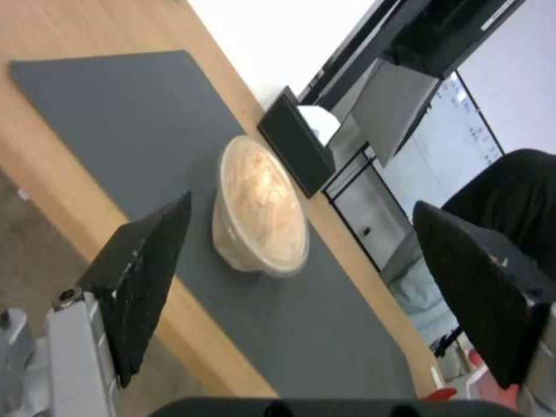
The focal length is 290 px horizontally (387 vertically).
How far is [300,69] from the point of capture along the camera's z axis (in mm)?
801

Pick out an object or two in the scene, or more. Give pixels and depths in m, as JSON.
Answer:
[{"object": "bowl", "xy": [260, 210], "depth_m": 0.432}]

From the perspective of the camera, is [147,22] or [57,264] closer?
[147,22]

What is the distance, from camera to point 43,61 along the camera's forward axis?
0.29 meters

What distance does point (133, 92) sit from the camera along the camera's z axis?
0.38m

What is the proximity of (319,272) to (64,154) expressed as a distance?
1.435 ft

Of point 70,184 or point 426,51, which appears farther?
point 426,51

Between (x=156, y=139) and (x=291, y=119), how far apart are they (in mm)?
378

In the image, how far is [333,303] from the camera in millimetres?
552

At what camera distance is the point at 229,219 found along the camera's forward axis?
0.29 m

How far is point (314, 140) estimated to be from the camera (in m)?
0.71

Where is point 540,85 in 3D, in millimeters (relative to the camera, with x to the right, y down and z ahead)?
(2400, -844, 2605)

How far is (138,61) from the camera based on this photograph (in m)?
0.42

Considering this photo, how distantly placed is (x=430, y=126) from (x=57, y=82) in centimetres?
310.0

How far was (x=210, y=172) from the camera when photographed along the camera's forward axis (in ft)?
1.41

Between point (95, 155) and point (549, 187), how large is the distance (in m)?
1.53

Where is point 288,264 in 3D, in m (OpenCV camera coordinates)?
(0.012, 0.049, 0.336)

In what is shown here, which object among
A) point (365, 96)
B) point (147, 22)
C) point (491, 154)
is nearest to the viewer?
point (147, 22)
